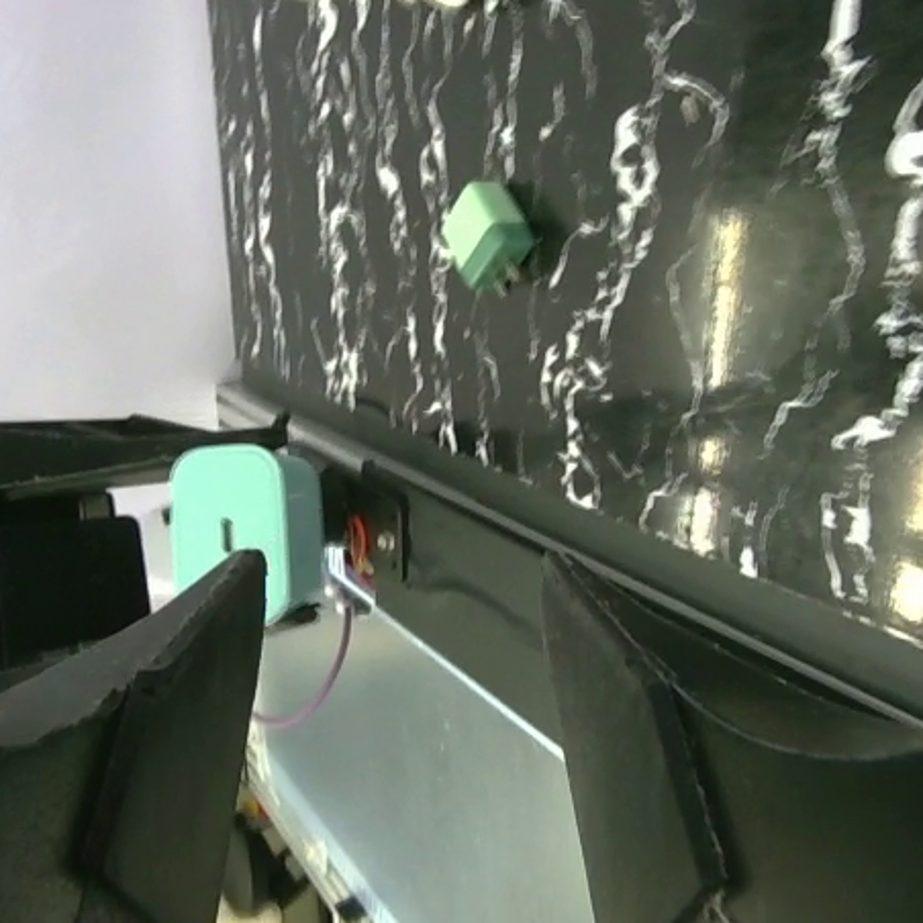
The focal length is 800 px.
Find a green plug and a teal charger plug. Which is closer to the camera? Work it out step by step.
Green plug: pixel (487, 233), depth ≈ 42.8 cm
Teal charger plug: pixel (241, 495), depth ≈ 18.9 cm
Compare the depths: 18.9 < 42.8
Closer to the camera: teal charger plug
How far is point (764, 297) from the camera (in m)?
0.329
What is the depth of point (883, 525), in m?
0.305
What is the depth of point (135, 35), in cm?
77.9
